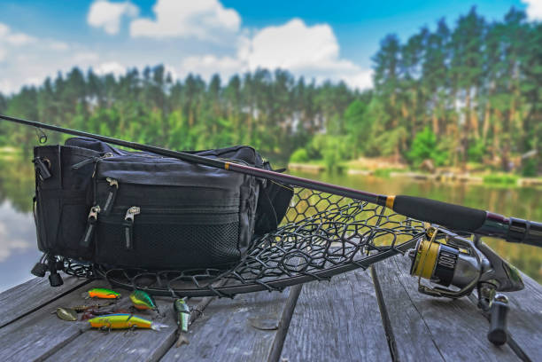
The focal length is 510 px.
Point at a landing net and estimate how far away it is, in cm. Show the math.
Position in the image: (288, 249)
Edge pixels: (67, 271), (421, 223)
Size in the image = sqrt((421 - 67)**2 + (271 - 223)**2) = 357 px
Real size ~ 49.1 cm
Distance from the camera = focal length * real size / size in the image = 510 * 49.1 / 357 = 70.1 cm
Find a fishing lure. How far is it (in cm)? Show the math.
Position in the image: (124, 322)
Edge pixels: (89, 320), (166, 326)
Size in the image = sqrt((166 - 89)**2 + (326 - 320)**2) = 77 px
Real size ~ 8.4 cm
Distance from the camera = focal length * real size / size in the image = 510 * 8.4 / 77 = 55.6 cm
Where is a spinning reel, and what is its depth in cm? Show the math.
Position in the image: (466, 274)
Edge pixels: (418, 240), (508, 307)
Size in the image = sqrt((508 - 418)**2 + (307 - 240)**2) = 112 px
Real size ~ 13.2 cm
Distance from the camera = focal length * real size / size in the image = 510 * 13.2 / 112 = 60.1 cm
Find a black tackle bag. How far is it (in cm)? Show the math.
Position in the image: (150, 207)
Edge pixels: (35, 200), (283, 214)
Size in the image = sqrt((283 - 35)**2 + (214 - 200)**2) = 248 px
Real size ~ 32.3 cm
Distance from the camera = focal length * real size / size in the image = 510 * 32.3 / 248 = 66.4 cm
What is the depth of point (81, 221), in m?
0.671
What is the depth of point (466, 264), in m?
0.598
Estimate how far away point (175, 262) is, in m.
0.662
